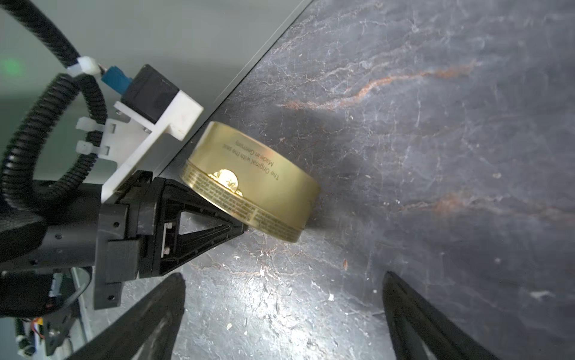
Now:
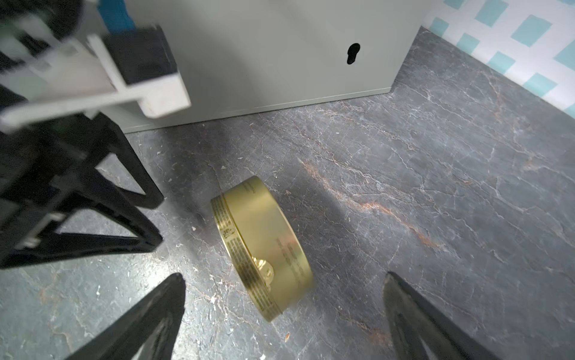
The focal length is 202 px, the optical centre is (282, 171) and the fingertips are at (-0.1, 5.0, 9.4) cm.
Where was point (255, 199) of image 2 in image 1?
[211, 137]
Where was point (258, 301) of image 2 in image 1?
[266, 228]
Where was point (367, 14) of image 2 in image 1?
out of view
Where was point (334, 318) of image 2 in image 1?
[385, 217]
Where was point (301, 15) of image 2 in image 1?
out of view
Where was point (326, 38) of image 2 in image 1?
out of view
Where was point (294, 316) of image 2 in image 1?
[342, 240]
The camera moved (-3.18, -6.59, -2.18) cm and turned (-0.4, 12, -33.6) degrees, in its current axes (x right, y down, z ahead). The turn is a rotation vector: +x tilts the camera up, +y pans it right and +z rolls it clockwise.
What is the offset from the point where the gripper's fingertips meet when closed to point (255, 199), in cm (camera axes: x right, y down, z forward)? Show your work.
In image 1: (211, 137)
Lens distortion: small
Corrected for the turn = (211, 137) rotated by (0.4, -12, 33.6) degrees = (197, 83)
Disparity in y = 83 - 199 = -116 px
Pixels from centre = 83 - 171 = -88 px
Depth = (focal length × move down - pixels from centre × move ahead) / disparity = (202 × (-6.59) - (-88) × (-2.18)) / (-116) = (-1331.18 - 191.84) / (-116) = -1523.02 / (-116) = 13.1 cm
Right of the camera = (x - centre x) × depth / focal length = (255 - 282) × 13.1 / 202 = -1.8 cm
Down from the camera = (y - centre y) × depth / focal length = (199 - 171) × 13.1 / 202 = 1.8 cm
From the fingertips = (right, down, depth) - fingertips = (-1.8, 1.8, 13.1) - (-0.1, 5.0, 9.4) = (-1.7, -3.2, 3.7) cm
If I closed now, would that point be between the fingertips? no
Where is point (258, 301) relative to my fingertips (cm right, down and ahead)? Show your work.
In image 1: (266, 228)
Lens distortion: small
Corrected for the turn = (266, 228) rotated by (0.4, -12, 33.6) degrees = (194, 198)
Disparity in y = 198 - 301 = -103 px
Pixels from centre = 198 - 171 = 27 px
Depth = (focal length × move down - pixels from centre × move ahead) / disparity = (202 × (-6.59) - 27 × (-2.18)) / (-103) = (-1331.18 - (-58.86)) / (-103) = -1272.32 / (-103) = 12.4 cm
Right of the camera ≈ -1.4 cm
Down from the camera ≈ 7.5 cm
From the fingertips = (right, down, depth) - fingertips = (-1.4, 7.5, 12.4) - (-0.1, 5.0, 9.4) = (-1.3, 2.5, 3.0) cm
If I closed now, would that point be between the fingertips? no
